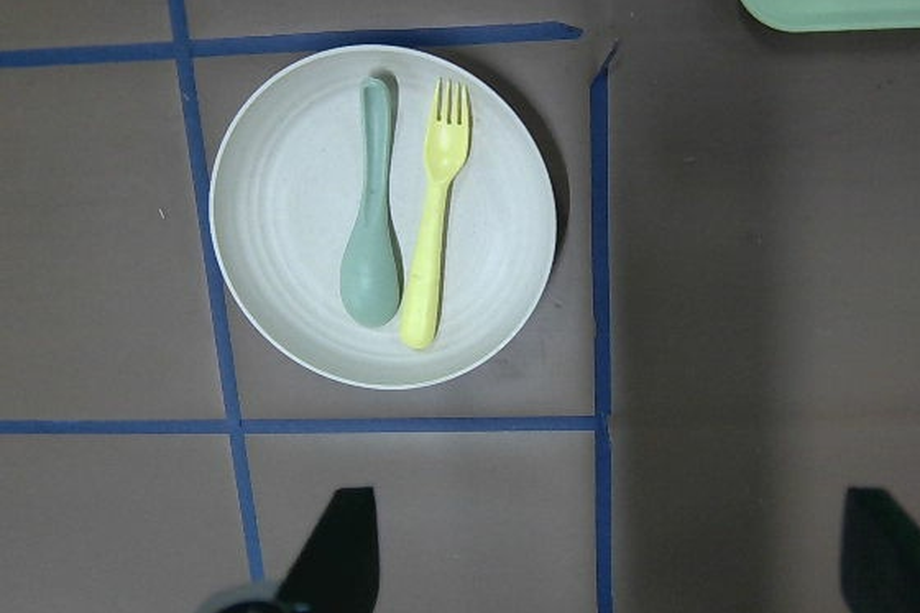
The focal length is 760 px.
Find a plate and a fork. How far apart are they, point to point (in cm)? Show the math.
Plate: pixel (289, 161), depth ≈ 45.3 cm
Fork: pixel (447, 143), depth ≈ 43.6 cm
Gap across the image ≈ 9.6 cm
Depth gap = 45.3 − 43.6 = 1.7 cm
Straight-line distance = √(gap across the image² + depth gap²) = √(9.6² + 1.7²) = 9.7 cm
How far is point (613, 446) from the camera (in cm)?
48.5
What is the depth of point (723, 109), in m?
0.43
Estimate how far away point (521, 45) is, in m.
0.43
